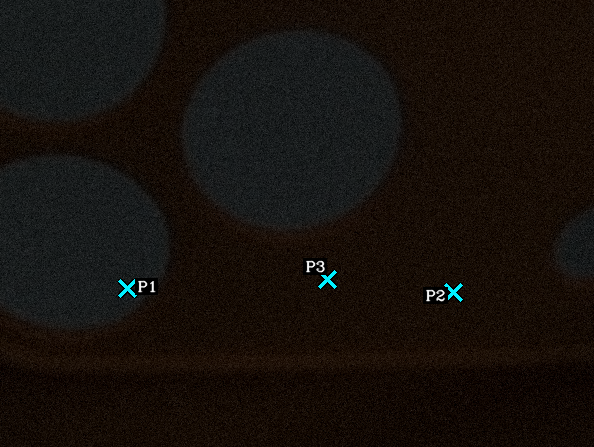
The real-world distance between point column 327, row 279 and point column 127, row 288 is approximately 17.3 cm.
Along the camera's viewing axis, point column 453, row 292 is 7.7 cm out.
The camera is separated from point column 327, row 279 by 7.6 cm.
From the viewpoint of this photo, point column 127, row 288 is 24.2 cm away.
